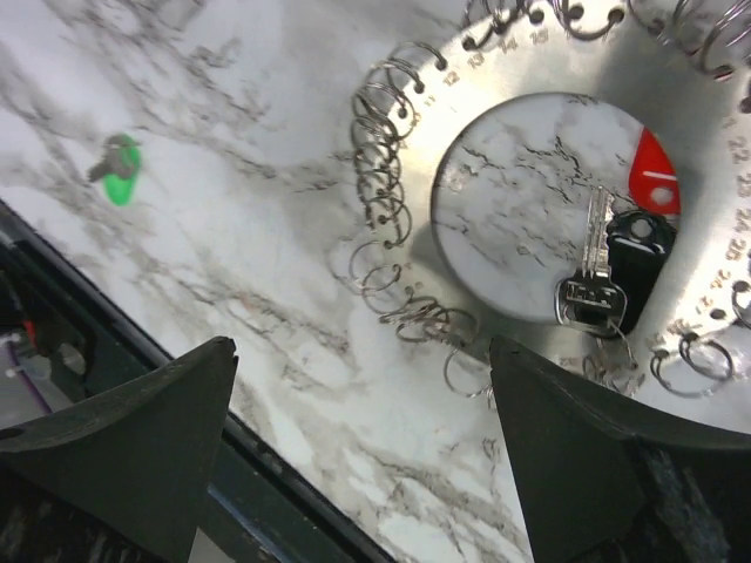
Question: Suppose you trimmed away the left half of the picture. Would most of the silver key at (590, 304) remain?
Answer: yes

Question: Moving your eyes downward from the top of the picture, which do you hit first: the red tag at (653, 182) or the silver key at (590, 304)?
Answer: the red tag

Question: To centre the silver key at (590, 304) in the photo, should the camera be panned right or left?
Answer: right

